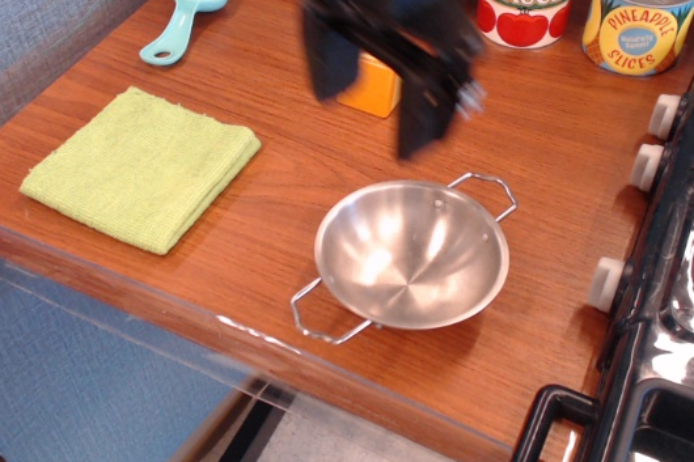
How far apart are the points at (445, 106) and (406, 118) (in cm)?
1.6
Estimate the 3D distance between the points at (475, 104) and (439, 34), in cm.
3.1
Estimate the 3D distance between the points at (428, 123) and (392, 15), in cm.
4.4
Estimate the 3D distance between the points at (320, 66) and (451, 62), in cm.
7.4
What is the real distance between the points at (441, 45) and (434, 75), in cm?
1.4
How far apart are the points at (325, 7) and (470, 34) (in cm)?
7.4
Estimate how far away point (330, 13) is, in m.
0.34
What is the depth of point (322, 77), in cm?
35.5
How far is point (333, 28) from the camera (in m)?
0.34
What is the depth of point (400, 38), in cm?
32.1
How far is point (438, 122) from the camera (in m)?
0.33
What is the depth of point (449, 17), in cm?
30.0
